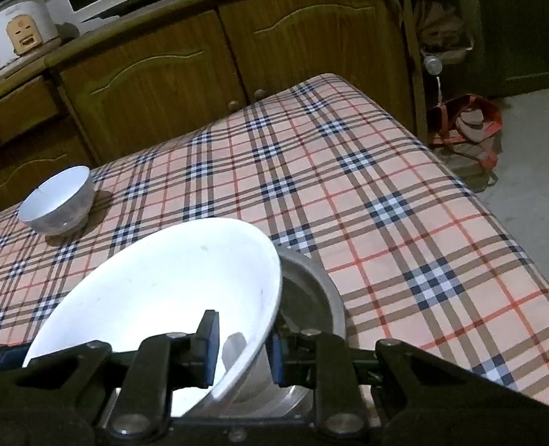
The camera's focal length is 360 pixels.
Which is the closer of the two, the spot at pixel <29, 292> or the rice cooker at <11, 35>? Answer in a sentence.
Comparing how far the spot at pixel <29, 292> and the rice cooker at <11, 35> are from the camera, the nearer is the spot at pixel <29, 292>.
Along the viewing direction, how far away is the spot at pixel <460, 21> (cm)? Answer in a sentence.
The z-distance from the camera to the spot at pixel <460, 21> is 82.3 cm.
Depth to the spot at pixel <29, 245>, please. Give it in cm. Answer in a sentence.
From where the picture was taken, the spot at pixel <29, 245> is about 49.8 cm away.
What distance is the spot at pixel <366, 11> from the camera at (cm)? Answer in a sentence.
In camera coordinates, the spot at pixel <366, 11> has a depth of 66.3 cm.
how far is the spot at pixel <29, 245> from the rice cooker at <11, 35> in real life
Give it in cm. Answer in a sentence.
Measured in 3D, the distance from the rice cooker at <11, 35> to the spot at pixel <29, 245> is 65.9 cm.
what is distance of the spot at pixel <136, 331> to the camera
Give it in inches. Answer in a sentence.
The spot at pixel <136, 331> has a depth from the camera of 7.6 in.
